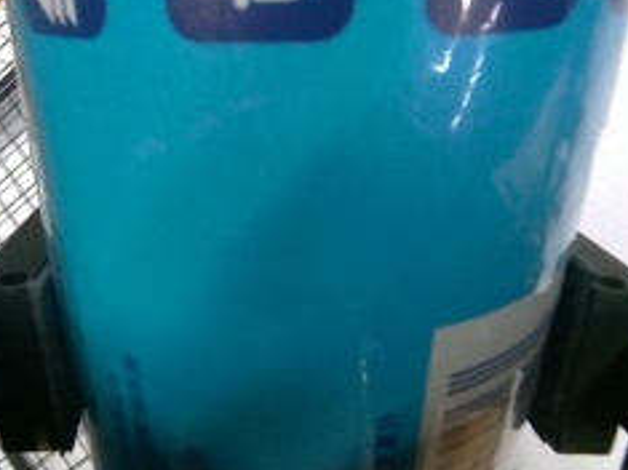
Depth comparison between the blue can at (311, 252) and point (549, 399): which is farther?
point (549, 399)
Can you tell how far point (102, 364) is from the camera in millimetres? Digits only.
67
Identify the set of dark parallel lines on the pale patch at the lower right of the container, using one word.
Barcode
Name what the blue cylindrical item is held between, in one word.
Fingers
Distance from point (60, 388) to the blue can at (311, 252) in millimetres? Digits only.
45
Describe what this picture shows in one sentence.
A shiny blue cylindrical container with a barcode label is held between two black gripper fingers, with a wire grid and a white surface behind it.
